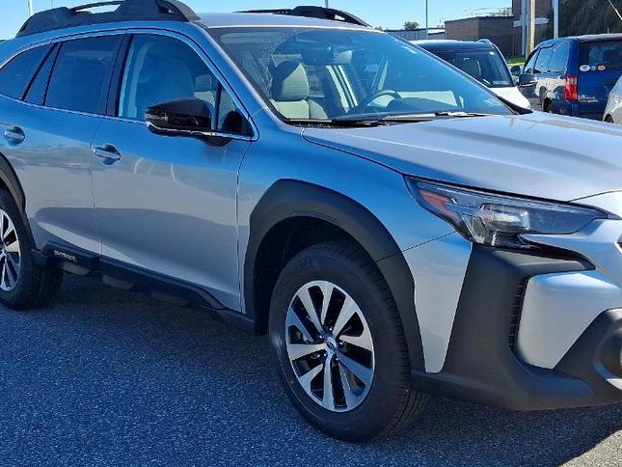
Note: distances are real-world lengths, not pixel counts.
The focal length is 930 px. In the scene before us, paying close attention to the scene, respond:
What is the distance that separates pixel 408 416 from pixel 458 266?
721mm

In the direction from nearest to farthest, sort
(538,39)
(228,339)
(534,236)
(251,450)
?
(534,236) → (251,450) → (228,339) → (538,39)

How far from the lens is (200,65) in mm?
4527

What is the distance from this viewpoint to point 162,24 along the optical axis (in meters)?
4.82

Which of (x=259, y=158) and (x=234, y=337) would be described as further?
(x=234, y=337)

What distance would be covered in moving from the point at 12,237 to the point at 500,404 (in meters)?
3.78

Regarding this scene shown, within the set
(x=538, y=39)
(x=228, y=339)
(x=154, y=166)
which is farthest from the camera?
(x=538, y=39)

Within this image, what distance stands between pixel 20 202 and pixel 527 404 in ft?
11.8

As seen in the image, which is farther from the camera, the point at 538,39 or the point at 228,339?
the point at 538,39

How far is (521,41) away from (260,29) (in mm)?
72951

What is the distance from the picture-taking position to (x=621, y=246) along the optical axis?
3152 millimetres

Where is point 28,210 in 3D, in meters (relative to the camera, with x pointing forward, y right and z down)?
(5.65, -1.68, -0.14)

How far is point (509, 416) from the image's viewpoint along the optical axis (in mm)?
4007

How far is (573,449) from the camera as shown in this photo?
3.65 m

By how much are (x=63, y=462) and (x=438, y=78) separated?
2666mm

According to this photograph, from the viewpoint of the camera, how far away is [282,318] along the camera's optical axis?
3.94 metres

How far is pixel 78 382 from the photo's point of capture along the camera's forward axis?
4.70 meters

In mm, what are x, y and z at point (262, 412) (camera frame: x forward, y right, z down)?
(4188, -214, 799)

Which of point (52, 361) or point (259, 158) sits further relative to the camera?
point (52, 361)

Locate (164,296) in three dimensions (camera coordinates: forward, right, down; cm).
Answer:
(463, -72, 31)

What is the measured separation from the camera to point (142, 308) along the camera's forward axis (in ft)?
19.9

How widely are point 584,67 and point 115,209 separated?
1024 cm

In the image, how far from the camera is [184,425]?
161 inches
